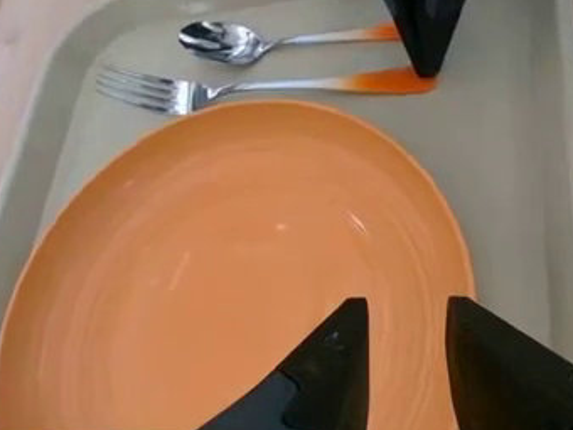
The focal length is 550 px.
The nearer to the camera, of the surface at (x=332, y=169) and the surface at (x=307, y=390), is the surface at (x=307, y=390).
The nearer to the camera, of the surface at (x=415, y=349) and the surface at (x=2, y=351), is the surface at (x=415, y=349).
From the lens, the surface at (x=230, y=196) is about 32.9 cm away.
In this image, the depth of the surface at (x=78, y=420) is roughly 29.9 cm.
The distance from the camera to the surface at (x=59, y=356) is 31.5 cm.
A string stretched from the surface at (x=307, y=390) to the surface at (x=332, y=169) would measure 24.1 cm.
